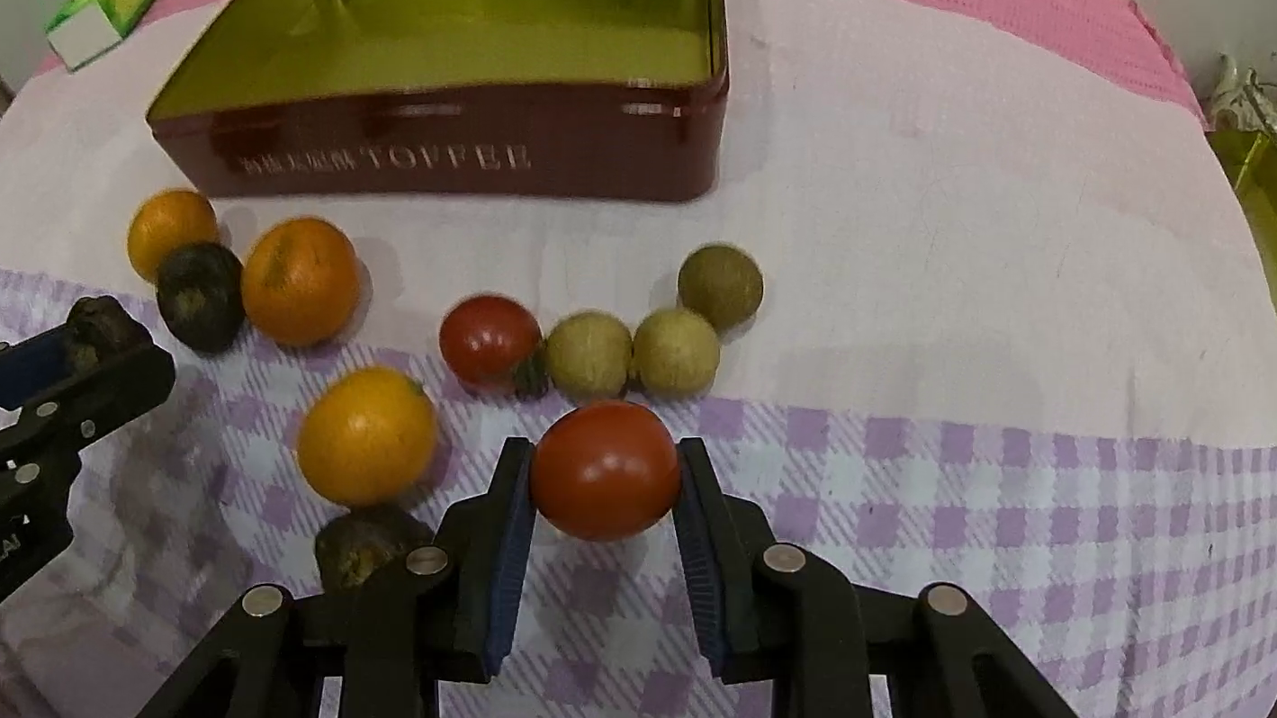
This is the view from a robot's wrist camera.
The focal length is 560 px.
[request] Grasp planning: width of the smooth round red tomato at column 603, row 467?
[reply] About 2.9 cm.
